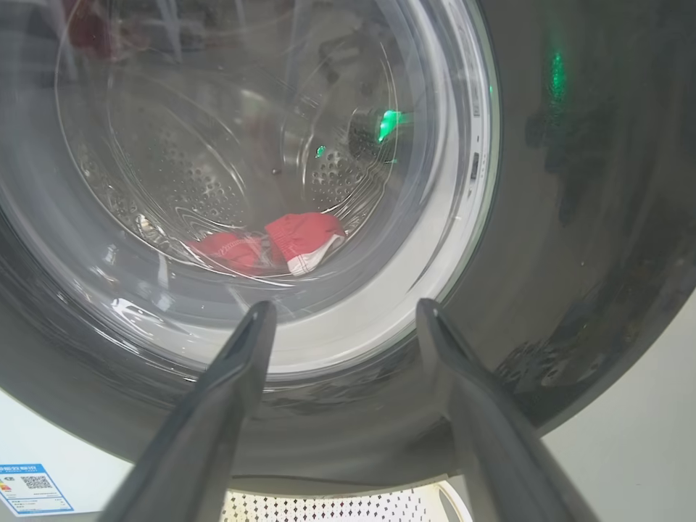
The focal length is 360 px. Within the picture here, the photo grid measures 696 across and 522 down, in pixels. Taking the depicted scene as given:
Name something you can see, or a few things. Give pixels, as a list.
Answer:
- washing machine door (605, 217)

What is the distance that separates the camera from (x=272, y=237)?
368mm

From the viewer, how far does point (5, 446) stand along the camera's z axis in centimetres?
33.8

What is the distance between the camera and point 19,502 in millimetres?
385

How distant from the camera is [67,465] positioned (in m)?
0.367

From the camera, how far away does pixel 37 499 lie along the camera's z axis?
0.386 metres

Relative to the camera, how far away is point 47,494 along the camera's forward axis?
1.260ft
